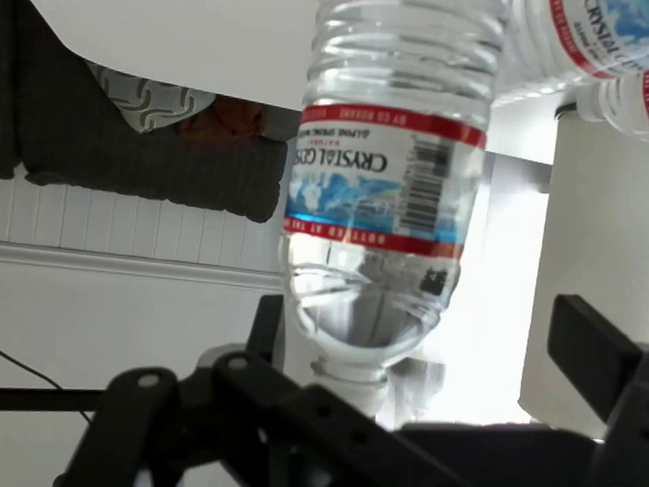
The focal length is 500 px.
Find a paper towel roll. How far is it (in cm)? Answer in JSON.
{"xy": [625, 180], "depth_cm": 41.2}
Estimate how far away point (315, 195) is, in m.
0.156
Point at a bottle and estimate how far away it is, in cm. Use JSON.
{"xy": [391, 137], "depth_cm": 14.7}
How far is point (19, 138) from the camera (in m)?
1.526
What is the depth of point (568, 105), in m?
0.448
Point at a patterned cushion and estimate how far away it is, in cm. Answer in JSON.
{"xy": [156, 103], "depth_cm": 136.1}
